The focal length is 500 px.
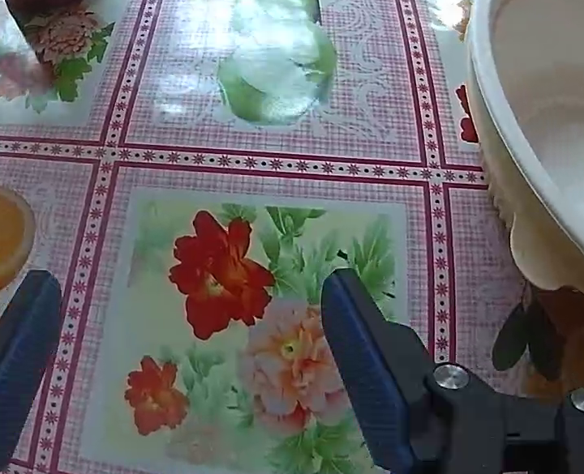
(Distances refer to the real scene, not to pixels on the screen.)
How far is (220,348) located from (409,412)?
0.088m

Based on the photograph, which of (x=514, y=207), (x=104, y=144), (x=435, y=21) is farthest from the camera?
(x=435, y=21)

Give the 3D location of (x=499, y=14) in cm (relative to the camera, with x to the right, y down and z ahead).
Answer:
(7.6, -7.3, 15.3)

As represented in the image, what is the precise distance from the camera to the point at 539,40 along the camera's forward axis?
17.4 cm

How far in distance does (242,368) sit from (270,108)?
99mm

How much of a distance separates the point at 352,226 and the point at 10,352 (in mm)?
121

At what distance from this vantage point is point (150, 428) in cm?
14.4

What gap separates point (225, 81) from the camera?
0.195 m

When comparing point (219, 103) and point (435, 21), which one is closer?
point (219, 103)

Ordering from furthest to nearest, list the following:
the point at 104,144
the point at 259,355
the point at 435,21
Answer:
the point at 435,21 > the point at 104,144 > the point at 259,355

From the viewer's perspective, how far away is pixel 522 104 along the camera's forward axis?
0.187 m

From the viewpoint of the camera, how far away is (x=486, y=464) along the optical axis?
0.217 feet

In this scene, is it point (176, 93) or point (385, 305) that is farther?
point (176, 93)

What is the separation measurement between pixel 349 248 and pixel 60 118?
12.4 cm

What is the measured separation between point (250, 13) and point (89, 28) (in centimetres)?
7.6

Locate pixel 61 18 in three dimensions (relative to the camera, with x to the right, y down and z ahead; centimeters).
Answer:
(-10.9, -10.4, 20.5)

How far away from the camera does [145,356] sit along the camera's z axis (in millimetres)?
153

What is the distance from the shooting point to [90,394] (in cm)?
14.6

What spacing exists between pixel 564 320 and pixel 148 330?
5.86 inches

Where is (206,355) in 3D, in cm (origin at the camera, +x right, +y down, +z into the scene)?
(-2.6, 3.8, 15.5)

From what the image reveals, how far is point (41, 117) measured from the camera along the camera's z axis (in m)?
0.182

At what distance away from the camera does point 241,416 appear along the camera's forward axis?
0.149 m
